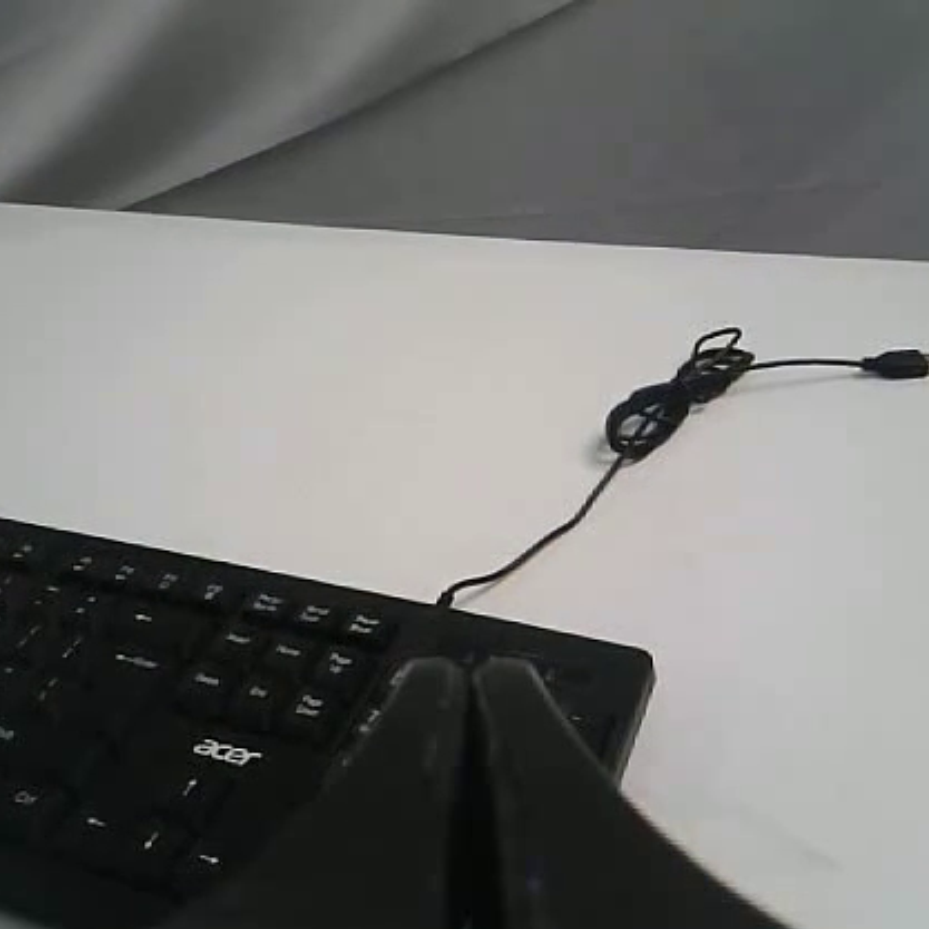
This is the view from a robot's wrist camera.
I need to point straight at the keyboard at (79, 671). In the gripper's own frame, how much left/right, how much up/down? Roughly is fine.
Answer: Left by 12 cm and down by 11 cm
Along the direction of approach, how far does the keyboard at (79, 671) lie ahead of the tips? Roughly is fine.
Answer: Roughly 22 cm
